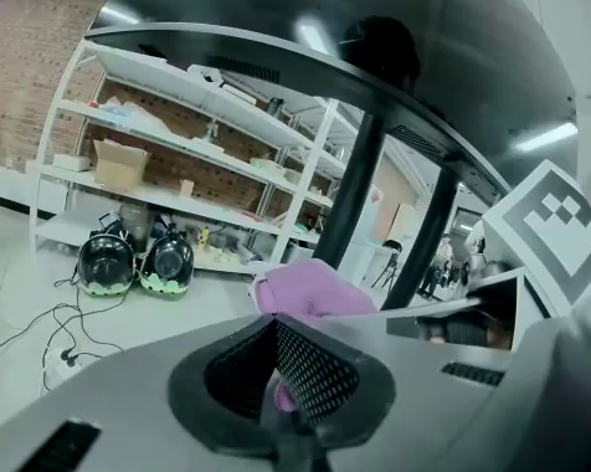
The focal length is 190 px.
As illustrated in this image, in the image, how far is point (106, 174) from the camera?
709 mm

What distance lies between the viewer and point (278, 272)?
16.0 centimetres

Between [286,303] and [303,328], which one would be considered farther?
[286,303]

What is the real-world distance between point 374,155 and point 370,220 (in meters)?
2.632

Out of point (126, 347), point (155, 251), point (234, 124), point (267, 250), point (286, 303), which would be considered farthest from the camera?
point (267, 250)

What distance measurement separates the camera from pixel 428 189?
4636mm

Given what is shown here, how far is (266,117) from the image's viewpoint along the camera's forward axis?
127.4 centimetres

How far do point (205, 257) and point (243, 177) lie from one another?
102.9cm

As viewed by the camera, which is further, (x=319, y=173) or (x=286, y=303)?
(x=319, y=173)

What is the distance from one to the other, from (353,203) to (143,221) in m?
1.374

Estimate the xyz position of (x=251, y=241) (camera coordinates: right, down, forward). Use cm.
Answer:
(-53.9, 7.2, 225.8)

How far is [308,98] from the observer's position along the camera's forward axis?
1.539 meters

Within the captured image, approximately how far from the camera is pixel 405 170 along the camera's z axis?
397.8cm

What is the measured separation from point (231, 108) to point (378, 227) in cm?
394.1

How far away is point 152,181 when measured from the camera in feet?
4.749

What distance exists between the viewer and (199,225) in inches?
73.13

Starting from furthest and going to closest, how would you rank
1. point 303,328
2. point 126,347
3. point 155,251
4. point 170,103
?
1. point 170,103
2. point 155,251
3. point 126,347
4. point 303,328

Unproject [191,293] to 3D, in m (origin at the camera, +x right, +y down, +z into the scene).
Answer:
(-0.756, 0.442, 1.235)

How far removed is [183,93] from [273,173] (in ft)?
3.594

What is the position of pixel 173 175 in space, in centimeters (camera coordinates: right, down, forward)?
(-119.5, -59.2, 155.1)

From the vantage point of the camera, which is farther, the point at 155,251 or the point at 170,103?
the point at 170,103

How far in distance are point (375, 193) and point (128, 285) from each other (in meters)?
2.865

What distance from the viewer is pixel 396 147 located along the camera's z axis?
10.119 ft
